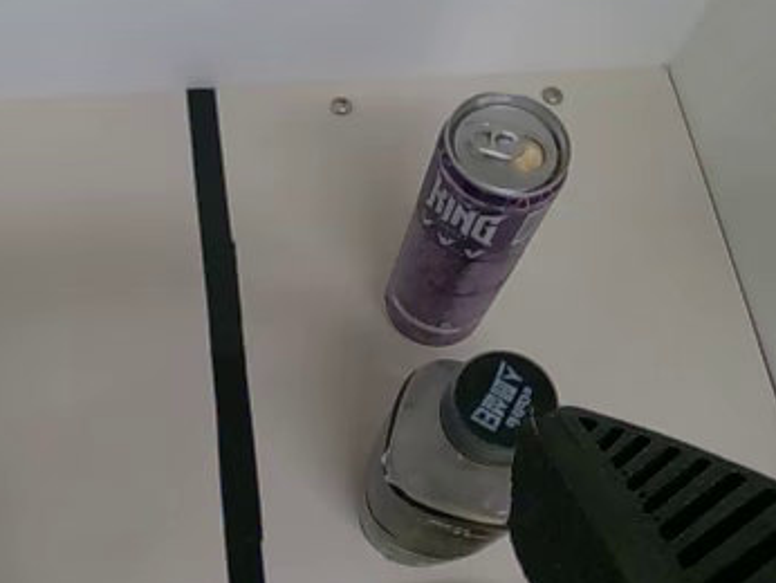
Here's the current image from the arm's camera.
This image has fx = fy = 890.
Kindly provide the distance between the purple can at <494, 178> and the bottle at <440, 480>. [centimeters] 12.9 cm
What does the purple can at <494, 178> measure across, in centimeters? 5.3 cm
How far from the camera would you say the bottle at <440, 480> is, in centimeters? 34.1 cm
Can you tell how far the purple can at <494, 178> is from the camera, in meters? 0.368 m
